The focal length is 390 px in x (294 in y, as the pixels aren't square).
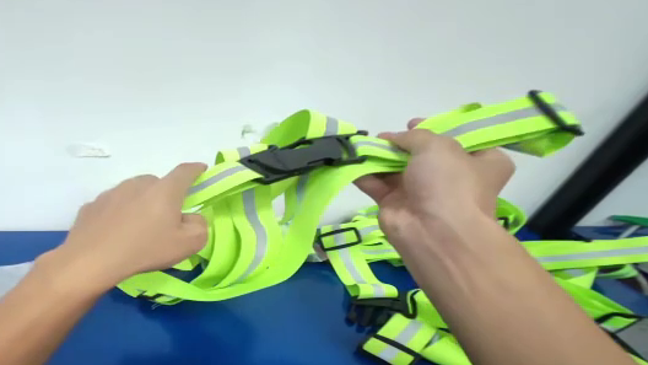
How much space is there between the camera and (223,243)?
309 mm

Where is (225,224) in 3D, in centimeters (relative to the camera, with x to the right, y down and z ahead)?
(-7.5, 4.0, 32.5)

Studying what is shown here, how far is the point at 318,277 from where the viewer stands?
54.9 centimetres

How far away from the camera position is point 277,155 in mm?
316

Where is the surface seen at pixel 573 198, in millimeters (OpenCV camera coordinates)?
(321, 46, 722)

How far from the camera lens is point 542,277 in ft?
0.836

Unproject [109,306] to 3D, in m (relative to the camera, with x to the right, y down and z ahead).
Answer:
(-0.228, 0.174, 0.372)

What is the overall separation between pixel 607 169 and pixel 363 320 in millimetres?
457

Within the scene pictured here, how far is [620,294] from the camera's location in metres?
0.632

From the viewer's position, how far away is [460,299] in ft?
0.837

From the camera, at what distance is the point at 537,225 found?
2.489ft

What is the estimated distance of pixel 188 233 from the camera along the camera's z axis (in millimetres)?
243

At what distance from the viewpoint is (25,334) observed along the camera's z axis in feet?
0.435
